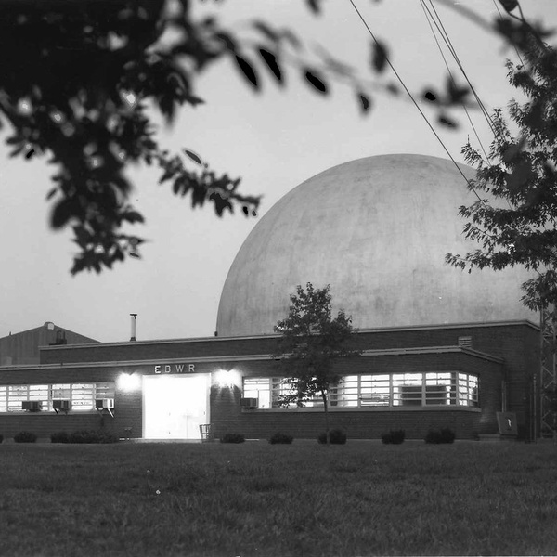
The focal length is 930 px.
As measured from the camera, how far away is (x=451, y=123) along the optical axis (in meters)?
3.73

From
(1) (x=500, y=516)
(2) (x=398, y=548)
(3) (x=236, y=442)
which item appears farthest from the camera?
(3) (x=236, y=442)

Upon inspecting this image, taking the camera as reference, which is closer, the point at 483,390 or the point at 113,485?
the point at 113,485

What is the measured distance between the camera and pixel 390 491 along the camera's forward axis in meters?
11.1

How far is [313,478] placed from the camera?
512 inches

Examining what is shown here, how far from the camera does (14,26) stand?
3527mm

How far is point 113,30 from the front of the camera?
3.54 meters

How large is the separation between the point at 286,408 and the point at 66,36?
4039 cm

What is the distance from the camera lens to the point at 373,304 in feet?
164

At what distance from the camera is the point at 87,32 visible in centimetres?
359

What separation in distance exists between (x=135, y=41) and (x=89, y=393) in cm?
4824

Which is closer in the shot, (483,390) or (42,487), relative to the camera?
(42,487)

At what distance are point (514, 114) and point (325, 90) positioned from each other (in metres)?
19.0

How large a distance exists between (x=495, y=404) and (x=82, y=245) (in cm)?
4366

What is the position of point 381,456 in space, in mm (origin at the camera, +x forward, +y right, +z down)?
(19422, 2144, 3715)

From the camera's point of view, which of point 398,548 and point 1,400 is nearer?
point 398,548

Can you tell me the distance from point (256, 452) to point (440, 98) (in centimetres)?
2014

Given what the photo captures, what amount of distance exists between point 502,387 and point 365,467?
32.8 m

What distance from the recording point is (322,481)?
41.4ft

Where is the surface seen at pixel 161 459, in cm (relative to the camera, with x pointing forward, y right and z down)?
(1764, -223, 345)

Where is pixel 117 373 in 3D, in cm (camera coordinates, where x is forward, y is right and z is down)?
(4966, -861, 508)

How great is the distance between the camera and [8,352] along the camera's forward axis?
3063 inches

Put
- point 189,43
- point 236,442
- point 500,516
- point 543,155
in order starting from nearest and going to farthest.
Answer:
point 189,43 < point 500,516 < point 543,155 < point 236,442
